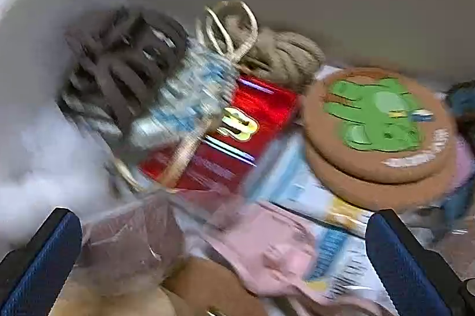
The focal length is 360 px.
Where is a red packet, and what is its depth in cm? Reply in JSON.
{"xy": [262, 107], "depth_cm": 20.1}
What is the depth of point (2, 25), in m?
0.145
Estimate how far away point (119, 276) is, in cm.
12.9
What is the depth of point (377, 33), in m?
0.203
